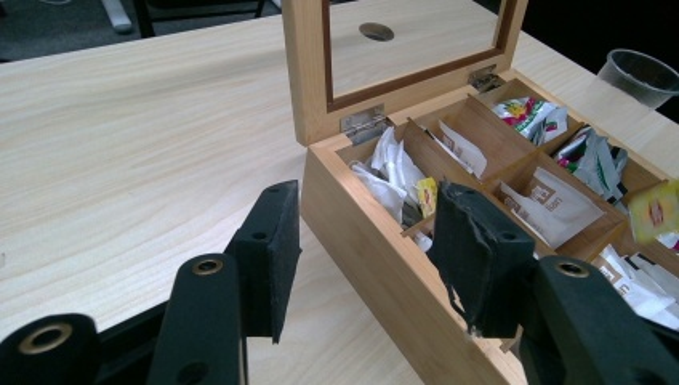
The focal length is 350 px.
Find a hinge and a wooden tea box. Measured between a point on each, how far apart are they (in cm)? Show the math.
Hinge: pixel (364, 124), depth ≈ 23.8 cm
Wooden tea box: pixel (402, 58), depth ≈ 43.8 cm
Offset in the image plane ≈ 13.8 cm
Depth offset = 43.8 - 23.8 = 20.0 cm
Distance = √(offset in the image plane² + depth offset²) = √(13.8² + 20.0²) = 24.3 cm
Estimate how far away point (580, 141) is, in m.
0.264
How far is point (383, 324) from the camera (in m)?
0.226
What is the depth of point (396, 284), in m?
0.194
